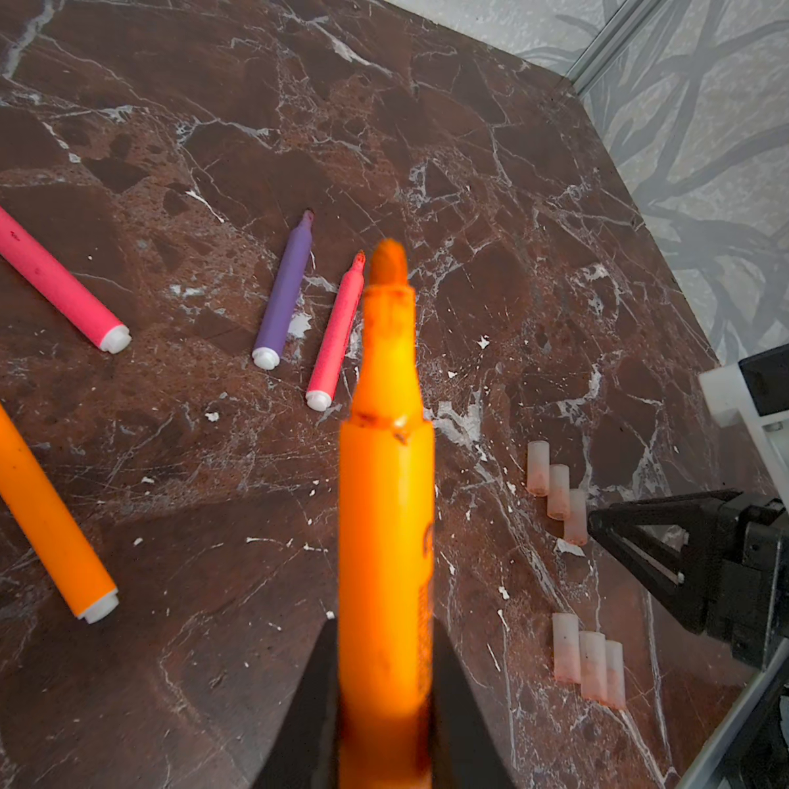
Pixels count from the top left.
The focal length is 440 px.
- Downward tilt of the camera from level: 52 degrees
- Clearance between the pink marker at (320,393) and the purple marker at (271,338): 2.1 cm
